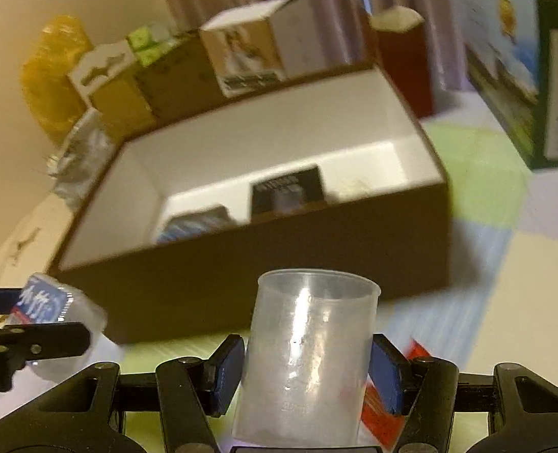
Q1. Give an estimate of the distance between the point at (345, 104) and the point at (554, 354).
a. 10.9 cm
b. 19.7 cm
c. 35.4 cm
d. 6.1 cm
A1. c. 35.4 cm

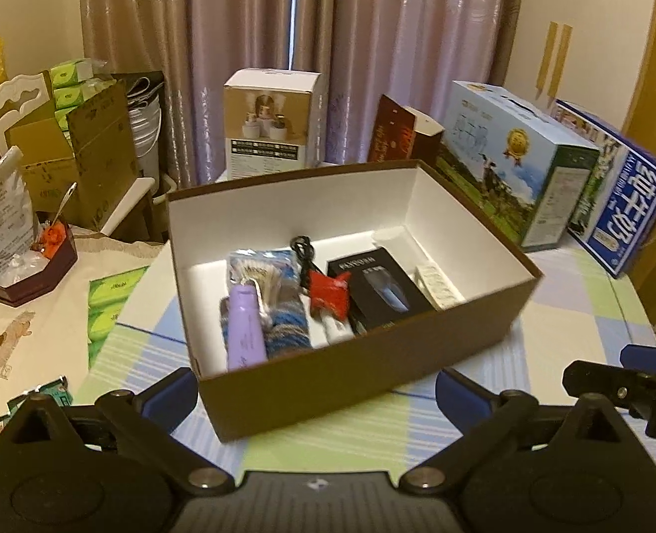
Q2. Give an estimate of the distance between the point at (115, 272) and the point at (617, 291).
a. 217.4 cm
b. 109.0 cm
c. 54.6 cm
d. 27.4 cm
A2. b. 109.0 cm

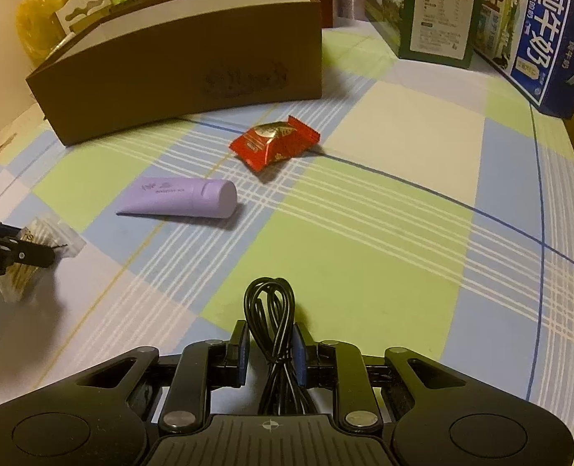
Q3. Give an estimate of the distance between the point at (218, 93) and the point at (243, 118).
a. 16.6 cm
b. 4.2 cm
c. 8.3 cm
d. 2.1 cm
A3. b. 4.2 cm

